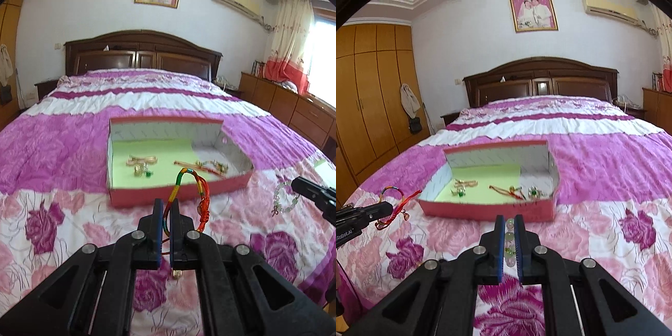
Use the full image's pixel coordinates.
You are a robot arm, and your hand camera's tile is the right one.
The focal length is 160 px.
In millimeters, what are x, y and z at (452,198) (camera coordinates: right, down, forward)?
(-120, 70, 350)

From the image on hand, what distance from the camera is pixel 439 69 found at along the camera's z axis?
6.360ft

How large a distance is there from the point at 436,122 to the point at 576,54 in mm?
2316

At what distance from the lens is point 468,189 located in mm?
369

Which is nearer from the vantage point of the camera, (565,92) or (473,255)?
(473,255)

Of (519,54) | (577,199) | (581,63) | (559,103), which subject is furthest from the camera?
(519,54)

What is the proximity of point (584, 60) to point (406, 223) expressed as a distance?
2283 mm

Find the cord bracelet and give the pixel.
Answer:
[391,200]

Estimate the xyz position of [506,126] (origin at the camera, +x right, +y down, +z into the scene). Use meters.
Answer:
(0.010, -0.205, 0.777)

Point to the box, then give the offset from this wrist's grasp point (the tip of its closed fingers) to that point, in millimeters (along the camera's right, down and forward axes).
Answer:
(492, 209), offset (-23, 22, 125)

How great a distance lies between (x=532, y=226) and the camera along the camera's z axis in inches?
9.70

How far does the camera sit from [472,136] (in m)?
0.773

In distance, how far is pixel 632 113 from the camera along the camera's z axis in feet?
4.361

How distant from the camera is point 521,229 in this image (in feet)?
0.312

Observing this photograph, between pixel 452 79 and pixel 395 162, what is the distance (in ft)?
6.176

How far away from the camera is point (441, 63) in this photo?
6.179 ft

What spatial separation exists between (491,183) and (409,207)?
21.7 cm

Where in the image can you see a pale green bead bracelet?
(509, 236)

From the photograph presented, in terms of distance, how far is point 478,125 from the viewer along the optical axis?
1.043m

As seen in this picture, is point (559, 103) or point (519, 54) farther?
point (519, 54)
